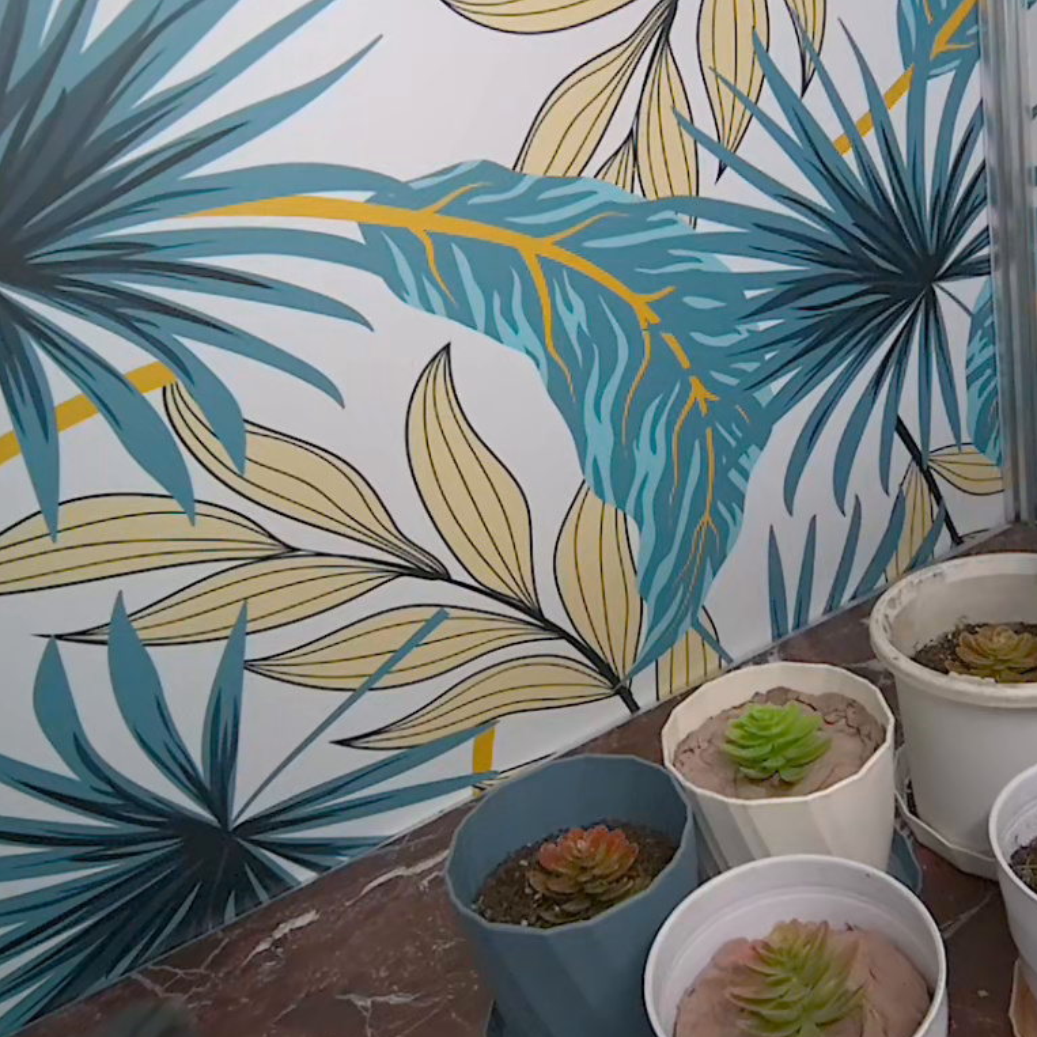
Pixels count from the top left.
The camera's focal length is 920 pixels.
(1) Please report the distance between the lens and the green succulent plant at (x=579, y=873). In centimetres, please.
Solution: Approx. 49.7cm
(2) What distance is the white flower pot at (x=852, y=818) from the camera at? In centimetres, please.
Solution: Approx. 49.6cm
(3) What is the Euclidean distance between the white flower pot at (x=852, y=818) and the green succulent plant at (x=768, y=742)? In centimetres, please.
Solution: Approx. 6.4cm
